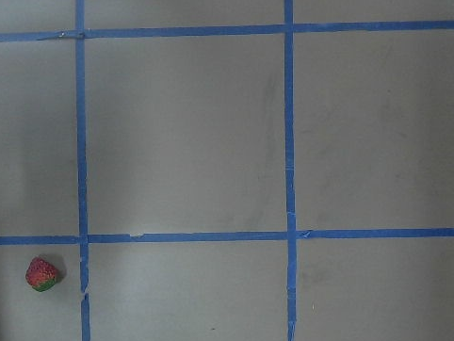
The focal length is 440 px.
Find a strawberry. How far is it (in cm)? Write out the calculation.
Position in the image: (41, 273)
Edge pixels: (30, 263), (52, 285)
Size in the image = √((52 − 30)² + (285 − 263)²) = 31 px
Actual size ≈ 3.5 cm
Distance from the camera = focal length × actual size / size in the image = 440 × 3.5 / 31 = 49.7 cm
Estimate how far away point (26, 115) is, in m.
0.51
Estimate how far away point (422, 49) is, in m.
0.50
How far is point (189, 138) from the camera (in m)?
0.51
